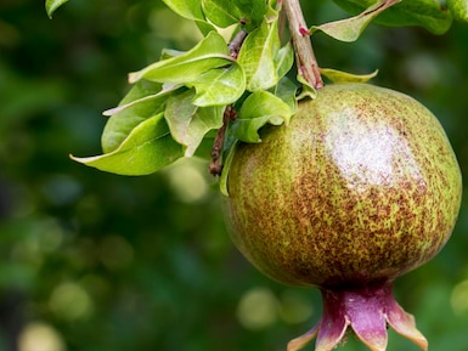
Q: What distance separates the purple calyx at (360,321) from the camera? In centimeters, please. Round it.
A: 54
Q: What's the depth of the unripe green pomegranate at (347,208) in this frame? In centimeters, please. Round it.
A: 51
